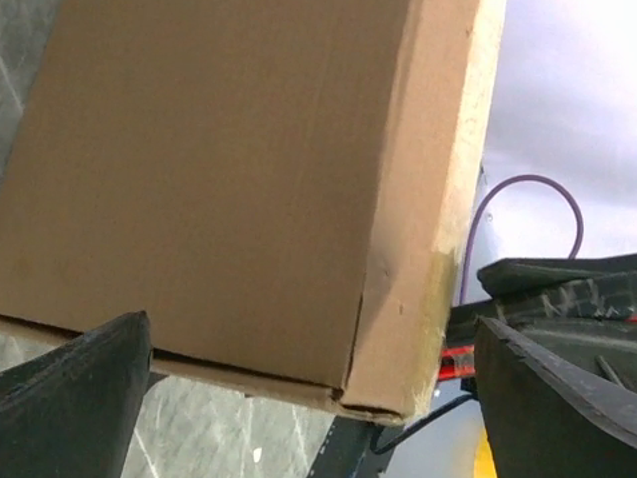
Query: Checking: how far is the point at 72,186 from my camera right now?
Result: 0.224 m.
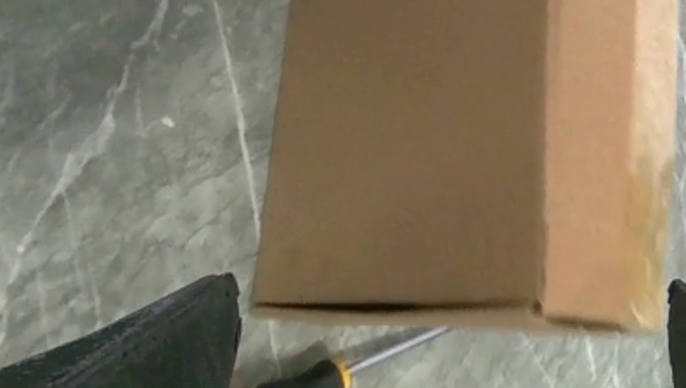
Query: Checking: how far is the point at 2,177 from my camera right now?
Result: 0.317 m.
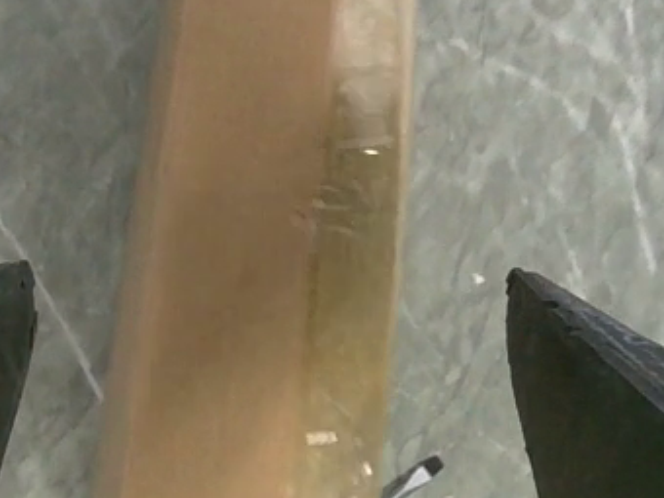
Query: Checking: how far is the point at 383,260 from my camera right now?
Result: 0.211 m.
